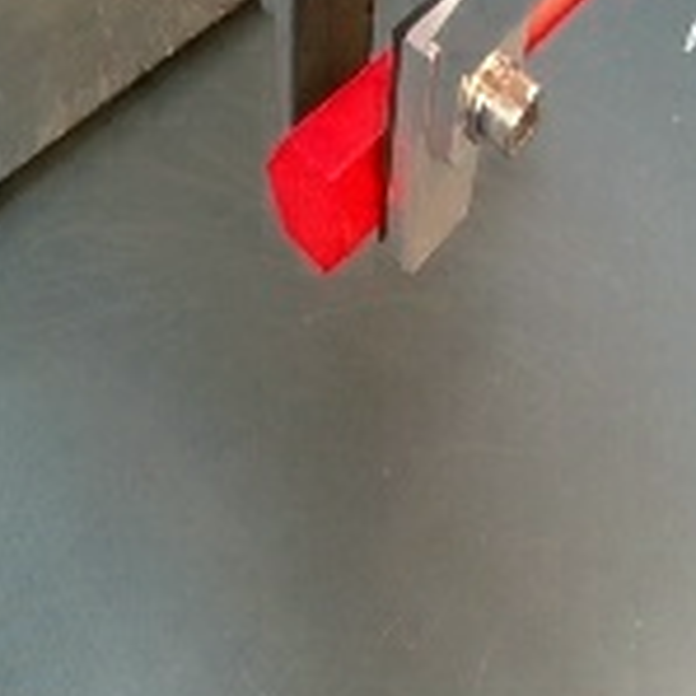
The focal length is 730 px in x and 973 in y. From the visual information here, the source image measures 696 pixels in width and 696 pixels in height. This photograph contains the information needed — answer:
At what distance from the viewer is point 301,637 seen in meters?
0.162

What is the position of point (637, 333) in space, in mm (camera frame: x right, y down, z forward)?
(80, -3, 204)

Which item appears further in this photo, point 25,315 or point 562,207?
point 562,207

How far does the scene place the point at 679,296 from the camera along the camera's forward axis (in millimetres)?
211

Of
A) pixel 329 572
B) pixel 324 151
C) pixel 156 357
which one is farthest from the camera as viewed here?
pixel 156 357

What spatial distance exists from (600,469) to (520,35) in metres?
0.094

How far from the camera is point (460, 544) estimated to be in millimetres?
174

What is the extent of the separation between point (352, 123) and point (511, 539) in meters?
0.083

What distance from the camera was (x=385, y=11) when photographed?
0.846 feet

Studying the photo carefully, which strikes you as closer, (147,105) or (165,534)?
(165,534)

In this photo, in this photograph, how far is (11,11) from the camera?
201 mm

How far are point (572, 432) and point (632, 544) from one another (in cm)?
2.5

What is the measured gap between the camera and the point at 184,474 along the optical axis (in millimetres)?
176

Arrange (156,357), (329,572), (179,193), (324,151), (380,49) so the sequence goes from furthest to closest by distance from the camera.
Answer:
1. (380,49)
2. (179,193)
3. (156,357)
4. (329,572)
5. (324,151)

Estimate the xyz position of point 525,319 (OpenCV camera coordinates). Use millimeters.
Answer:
(49, -6, 204)

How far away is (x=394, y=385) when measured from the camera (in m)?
0.192

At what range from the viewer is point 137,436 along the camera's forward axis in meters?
0.180

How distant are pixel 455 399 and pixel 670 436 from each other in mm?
55

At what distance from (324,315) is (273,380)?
0.068ft

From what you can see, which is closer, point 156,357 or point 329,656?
point 329,656

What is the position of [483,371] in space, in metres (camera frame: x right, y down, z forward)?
(0.036, 0.005, 0.195)

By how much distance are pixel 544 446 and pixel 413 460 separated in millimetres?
34

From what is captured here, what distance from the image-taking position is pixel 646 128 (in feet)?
0.790
